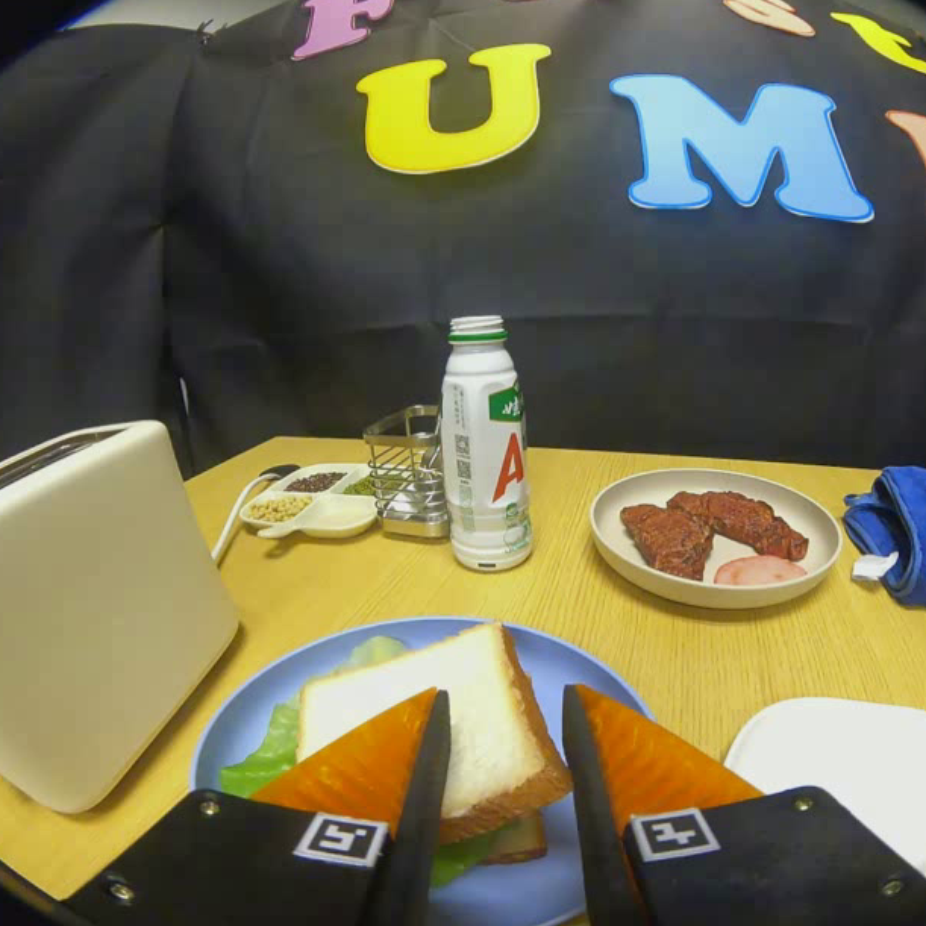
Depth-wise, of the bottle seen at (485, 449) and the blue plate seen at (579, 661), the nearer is the blue plate.
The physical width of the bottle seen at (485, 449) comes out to 6 centimetres.
